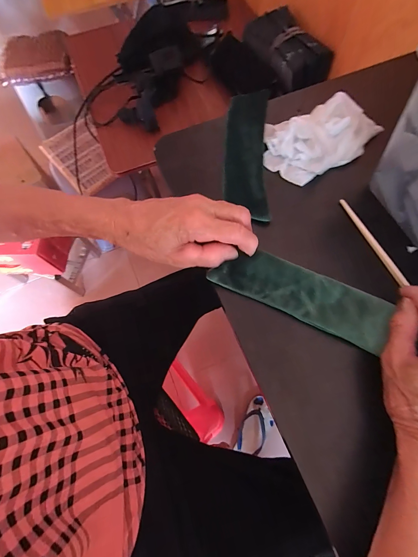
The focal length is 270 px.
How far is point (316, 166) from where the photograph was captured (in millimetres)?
328

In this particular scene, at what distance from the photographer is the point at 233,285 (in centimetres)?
28.2

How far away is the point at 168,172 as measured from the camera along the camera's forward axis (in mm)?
358

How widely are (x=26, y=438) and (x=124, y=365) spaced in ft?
0.93

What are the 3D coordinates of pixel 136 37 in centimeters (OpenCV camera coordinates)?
(-21.5, -71.4, 79.5)

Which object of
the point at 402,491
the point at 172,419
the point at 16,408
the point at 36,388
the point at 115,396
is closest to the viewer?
the point at 402,491

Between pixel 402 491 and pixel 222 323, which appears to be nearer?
pixel 402 491

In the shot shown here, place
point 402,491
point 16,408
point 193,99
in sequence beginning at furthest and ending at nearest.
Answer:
point 193,99 → point 16,408 → point 402,491

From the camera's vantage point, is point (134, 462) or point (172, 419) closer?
point (134, 462)

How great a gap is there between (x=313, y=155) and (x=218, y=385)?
85.9 centimetres

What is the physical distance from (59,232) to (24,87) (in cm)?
142.2

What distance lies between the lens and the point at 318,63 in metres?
0.61

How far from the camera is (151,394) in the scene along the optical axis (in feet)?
1.61

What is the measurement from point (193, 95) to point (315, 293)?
67.7 centimetres

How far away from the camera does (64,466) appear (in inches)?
9.97

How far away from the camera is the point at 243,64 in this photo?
0.67 m

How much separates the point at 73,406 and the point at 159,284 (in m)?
0.31

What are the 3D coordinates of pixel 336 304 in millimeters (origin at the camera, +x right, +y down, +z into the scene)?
(127, 26, 269)

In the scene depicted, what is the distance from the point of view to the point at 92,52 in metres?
1.12

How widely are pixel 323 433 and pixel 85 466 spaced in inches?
9.44

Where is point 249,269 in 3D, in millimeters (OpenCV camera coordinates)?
(44, -10, 289)

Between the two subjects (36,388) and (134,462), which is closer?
(36,388)

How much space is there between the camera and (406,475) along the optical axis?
0.630 ft
